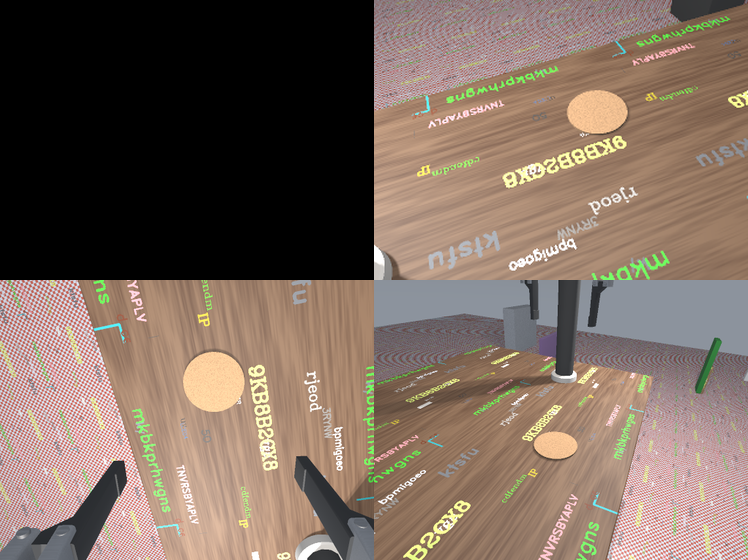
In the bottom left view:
how much distance between gripper fingers and the coaster
Use centimetres. Roughly is fine. 24 cm
